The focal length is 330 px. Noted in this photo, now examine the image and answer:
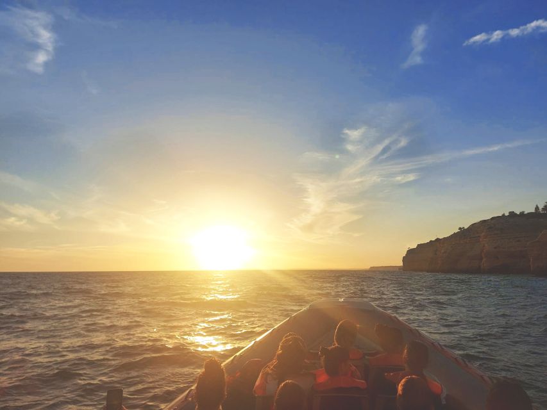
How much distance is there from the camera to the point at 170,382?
31.1 ft

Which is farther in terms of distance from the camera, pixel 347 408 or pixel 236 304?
pixel 236 304

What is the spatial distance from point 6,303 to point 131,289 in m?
19.3

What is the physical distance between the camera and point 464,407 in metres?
4.91

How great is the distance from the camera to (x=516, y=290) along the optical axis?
114 feet

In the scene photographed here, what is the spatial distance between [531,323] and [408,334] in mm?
14512

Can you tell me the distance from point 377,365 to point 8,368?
12151 millimetres

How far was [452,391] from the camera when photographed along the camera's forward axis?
528cm

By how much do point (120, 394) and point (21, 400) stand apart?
24.3ft

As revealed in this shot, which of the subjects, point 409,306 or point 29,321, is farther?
point 409,306

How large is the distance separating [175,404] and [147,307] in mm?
23800

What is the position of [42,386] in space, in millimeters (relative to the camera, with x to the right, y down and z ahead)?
(-6366, 5013, 9180)

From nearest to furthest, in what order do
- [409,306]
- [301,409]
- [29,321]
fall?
[301,409] → [29,321] → [409,306]

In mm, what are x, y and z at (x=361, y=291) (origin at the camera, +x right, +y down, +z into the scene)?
(10647, 10530, 40344)

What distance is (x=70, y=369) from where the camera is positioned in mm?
10484

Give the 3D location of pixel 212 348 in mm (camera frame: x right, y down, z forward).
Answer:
(-2355, 5565, 12867)

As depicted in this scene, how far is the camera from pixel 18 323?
19.1 meters

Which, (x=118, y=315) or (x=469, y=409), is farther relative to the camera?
(x=118, y=315)

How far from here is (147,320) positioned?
64.0 feet

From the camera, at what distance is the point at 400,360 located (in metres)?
4.66

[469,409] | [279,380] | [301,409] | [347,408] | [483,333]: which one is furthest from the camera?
[483,333]

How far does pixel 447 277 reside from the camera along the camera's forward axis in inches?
3002

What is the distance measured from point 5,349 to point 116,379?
23.1ft
